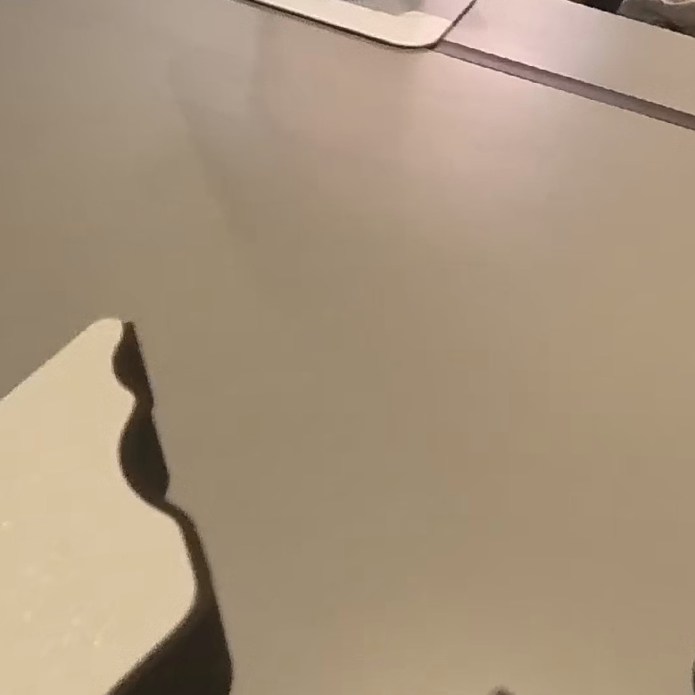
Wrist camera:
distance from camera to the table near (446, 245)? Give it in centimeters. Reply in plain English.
Relative to the camera, the table near (446, 245) sits at a depth of 39.9 cm.
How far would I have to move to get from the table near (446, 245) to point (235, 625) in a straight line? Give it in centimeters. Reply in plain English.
The 3D distance between the table near (446, 245) and point (235, 625) comes to 23.1 cm.
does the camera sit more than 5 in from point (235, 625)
yes
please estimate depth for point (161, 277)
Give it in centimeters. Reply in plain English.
Along the camera's viewing axis, point (161, 277) is 37.0 cm out.
